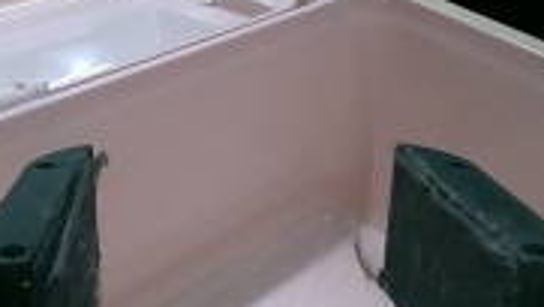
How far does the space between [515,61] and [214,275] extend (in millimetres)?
164

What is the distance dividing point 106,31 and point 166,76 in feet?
0.36

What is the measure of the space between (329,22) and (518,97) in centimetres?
8.4

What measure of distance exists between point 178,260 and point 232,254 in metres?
0.04

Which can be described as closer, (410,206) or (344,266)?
(410,206)

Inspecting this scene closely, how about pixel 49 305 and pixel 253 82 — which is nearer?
pixel 49 305

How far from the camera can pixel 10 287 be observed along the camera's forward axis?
68mm

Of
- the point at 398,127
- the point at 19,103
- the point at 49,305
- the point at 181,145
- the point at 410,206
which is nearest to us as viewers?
the point at 49,305

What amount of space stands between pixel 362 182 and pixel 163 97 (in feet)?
0.53

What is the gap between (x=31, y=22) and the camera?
32.4 cm

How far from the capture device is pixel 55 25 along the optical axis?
1.067 ft

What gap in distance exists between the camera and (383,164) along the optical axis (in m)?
0.35

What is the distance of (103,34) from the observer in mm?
322

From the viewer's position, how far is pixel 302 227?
1.173 feet

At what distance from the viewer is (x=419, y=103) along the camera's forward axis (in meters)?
0.32

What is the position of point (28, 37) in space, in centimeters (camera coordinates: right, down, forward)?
(-12.1, -5.8, 31.2)

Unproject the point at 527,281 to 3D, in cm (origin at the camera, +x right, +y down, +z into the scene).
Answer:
(2.7, 1.4, 7.3)

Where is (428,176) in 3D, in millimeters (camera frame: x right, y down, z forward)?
(21, 3, 95)

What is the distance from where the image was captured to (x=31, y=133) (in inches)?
7.78

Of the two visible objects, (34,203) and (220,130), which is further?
(220,130)

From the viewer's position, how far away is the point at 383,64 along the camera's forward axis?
0.32 m

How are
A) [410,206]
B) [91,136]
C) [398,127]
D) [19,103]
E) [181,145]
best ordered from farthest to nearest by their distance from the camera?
[398,127] → [181,145] → [91,136] → [19,103] → [410,206]

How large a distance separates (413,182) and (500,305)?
26mm
